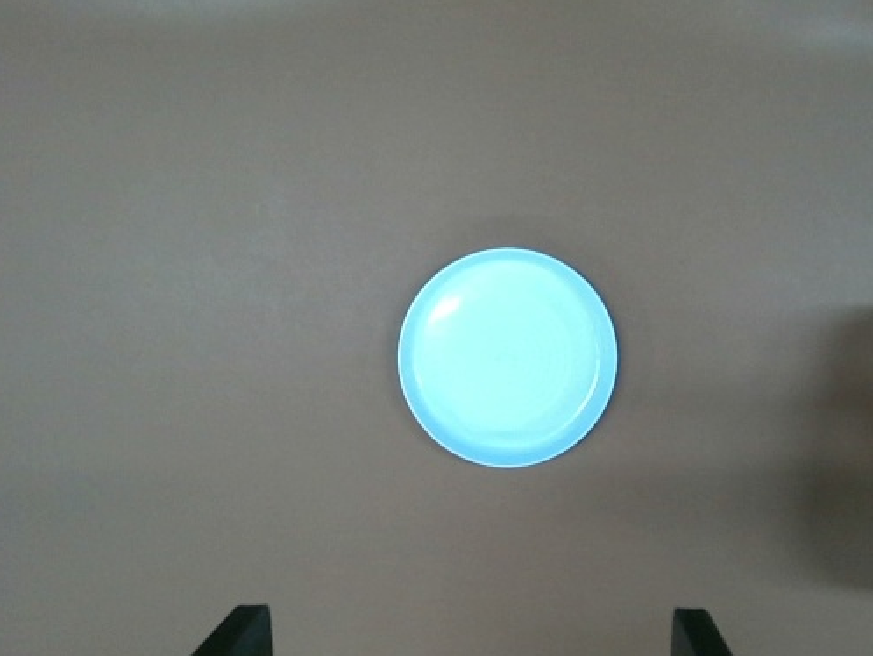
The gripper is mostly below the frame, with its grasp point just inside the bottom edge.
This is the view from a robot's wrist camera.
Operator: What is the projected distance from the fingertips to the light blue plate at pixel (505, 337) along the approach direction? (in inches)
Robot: Roughly 17.0 in.
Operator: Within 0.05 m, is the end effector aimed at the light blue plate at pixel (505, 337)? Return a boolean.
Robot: False
